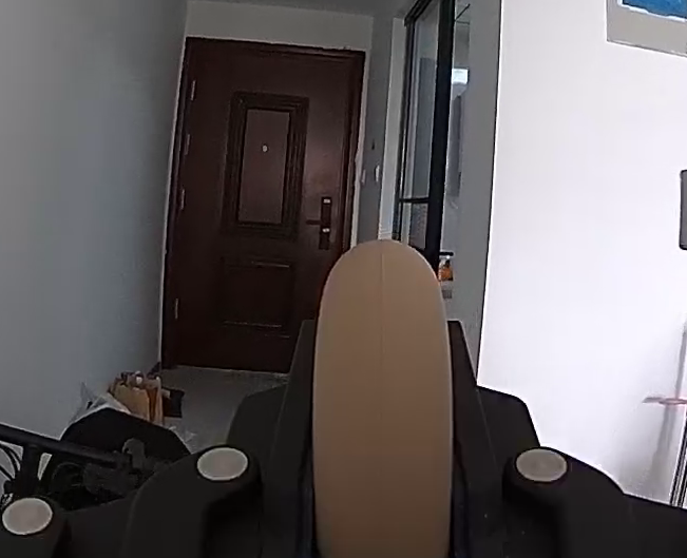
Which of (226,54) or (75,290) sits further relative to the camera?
(226,54)

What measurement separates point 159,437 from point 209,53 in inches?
135.79

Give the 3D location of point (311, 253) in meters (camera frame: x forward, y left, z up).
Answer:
(4.303, 0.209, 0.166)

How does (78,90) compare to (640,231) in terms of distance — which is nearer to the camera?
(640,231)

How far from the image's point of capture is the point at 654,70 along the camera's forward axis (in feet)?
5.17

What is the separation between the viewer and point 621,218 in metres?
1.61

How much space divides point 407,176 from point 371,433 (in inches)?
122.46

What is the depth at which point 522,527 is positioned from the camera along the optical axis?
7.8 cm

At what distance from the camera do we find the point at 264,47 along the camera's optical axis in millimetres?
4134

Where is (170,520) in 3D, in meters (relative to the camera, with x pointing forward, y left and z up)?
(0.075, 0.021, -0.031)

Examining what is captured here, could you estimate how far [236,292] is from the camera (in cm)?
428.4

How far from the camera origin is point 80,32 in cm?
197.0

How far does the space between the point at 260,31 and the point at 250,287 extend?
1.72m

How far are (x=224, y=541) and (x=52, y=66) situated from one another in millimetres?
2024

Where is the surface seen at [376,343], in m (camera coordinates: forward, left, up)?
(0.084, -0.004, -0.008)

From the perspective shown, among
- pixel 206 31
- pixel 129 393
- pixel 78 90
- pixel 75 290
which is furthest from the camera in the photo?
pixel 206 31

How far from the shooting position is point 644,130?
1593 millimetres

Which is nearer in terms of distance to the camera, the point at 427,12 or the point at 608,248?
the point at 608,248

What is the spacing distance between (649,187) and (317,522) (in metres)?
1.76

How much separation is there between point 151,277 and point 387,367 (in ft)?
12.84

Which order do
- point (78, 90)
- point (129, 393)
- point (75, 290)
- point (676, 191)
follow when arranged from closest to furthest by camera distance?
1. point (676, 191)
2. point (78, 90)
3. point (75, 290)
4. point (129, 393)

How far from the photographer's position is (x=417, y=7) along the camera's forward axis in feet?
9.71

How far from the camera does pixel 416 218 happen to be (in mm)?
2906
